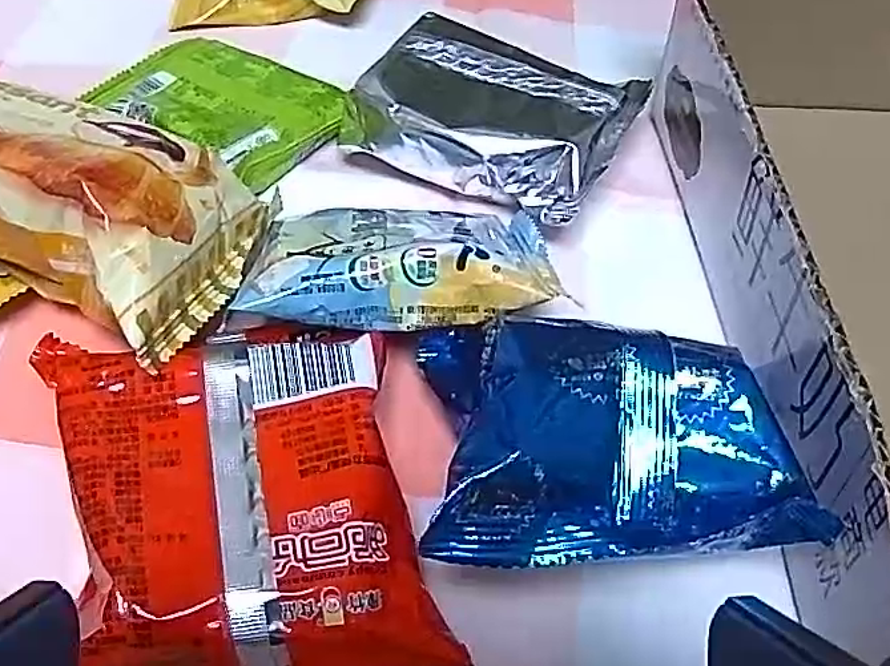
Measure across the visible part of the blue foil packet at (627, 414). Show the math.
Real size ~ 4.9 cm
Edges: (625, 328), (631, 557)
Size in the image = sqrt((631 - 625)**2 + (557 - 328)**2) = 229 px
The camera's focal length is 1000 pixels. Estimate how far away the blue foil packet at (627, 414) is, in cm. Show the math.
Depth = focal length * real size / size in the image = 1000 * 4.9 / 229 = 21.4 cm
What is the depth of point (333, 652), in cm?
20.5
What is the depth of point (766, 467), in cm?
20.0
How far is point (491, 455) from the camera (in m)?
0.201
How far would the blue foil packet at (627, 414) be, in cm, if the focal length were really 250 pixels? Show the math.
Depth = focal length * real size / size in the image = 250 * 4.9 / 229 = 5.3 cm
